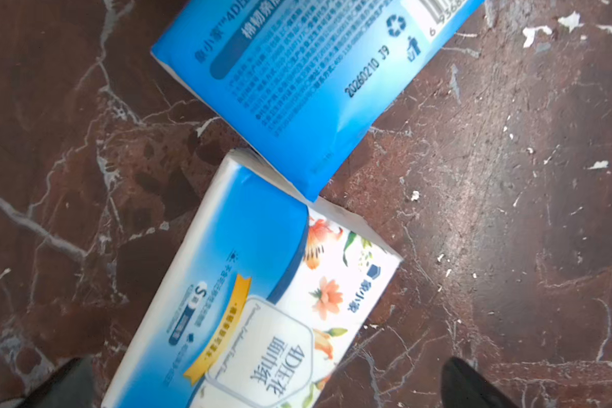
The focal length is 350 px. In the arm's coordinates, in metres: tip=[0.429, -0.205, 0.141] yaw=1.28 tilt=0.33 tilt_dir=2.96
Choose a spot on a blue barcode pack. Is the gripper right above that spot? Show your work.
Blue barcode pack: pixel (314, 59)
Where the gripper would land: (276, 285)
Error right in the picture ≈ 0.016 m
Error up in the picture ≈ 0.087 m
Picture right, in the arm's axes = (cos(yaw), sin(yaw)) = (cos(1.28), sin(1.28)) = (0.287, 0.958)
Picture up, in the arm's axes = (-sin(yaw), cos(yaw)) = (-0.958, 0.287)
Move = error right × picture right + error up × picture up = 0.016 × (0.287, 0.958) + 0.087 × (-0.958, 0.287) = (-0.079, 0.040) m
Goal = tip + move = (0.429, -0.205) + (-0.079, 0.040) = (0.350, -0.165) m
Distance to move = √((-0.079)² + 0.040²) = 0.089 m
Lined up (within 0.02 m)? 0.089 ≥ 0.02, so no
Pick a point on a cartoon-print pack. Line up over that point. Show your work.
Cartoon-print pack: pixel (250, 342)
Where the gripper would land: (276, 285)
Error right in the picture ≈ -0.012 m
Error up in the picture ≈ -0.027 m
Picture right, in the arm's axes = (cos(yaw), sin(yaw)) = (cos(1.28), sin(1.28)) = (0.287, 0.958)
Picture up, in the arm's axes = (-sin(yaw), cos(yaw)) = (-0.958, 0.287)
Move = error right × picture right + error up × picture up = -0.012 × (0.287, 0.958) + (-0.027) × (-0.958, 0.287) = (0.022, -0.019) m
Goal = tip + move = (0.429, -0.205) + (0.022, -0.019) = (0.451, -0.224) m
Distance to move = √(0.022² + (-0.019)²) = 0.029 m
Lined up before moving (within 0.02 m)? 0.029 ≥ 0.02, so no
